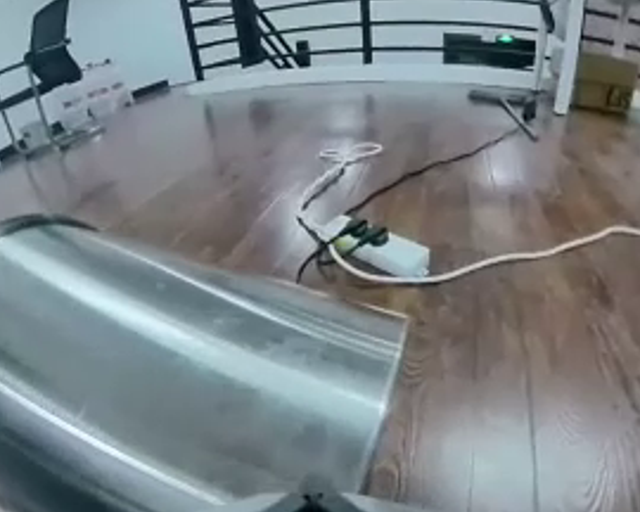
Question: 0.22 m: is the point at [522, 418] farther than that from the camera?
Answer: Yes.

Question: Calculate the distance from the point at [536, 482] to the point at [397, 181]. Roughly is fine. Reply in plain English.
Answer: About 0.7 m, straight-line.

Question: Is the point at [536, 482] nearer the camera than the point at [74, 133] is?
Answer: Yes.

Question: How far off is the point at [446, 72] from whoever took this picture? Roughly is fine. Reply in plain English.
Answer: I'd say 2.3 m.

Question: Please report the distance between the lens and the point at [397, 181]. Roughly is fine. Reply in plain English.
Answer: Depth: 0.9 m.

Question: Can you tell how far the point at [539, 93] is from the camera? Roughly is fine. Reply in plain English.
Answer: 1.9 m from the camera.

